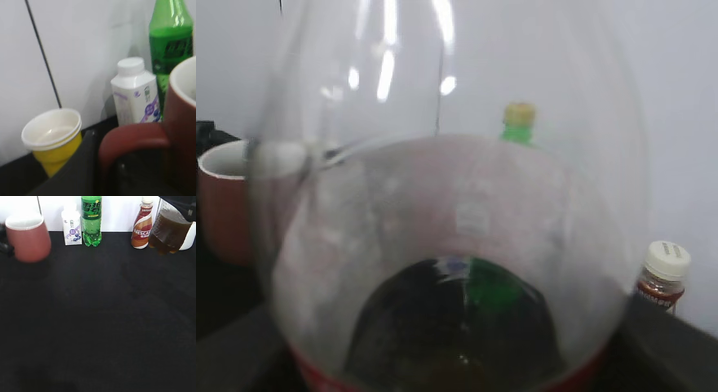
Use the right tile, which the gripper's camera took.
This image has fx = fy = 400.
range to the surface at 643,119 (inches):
17.6
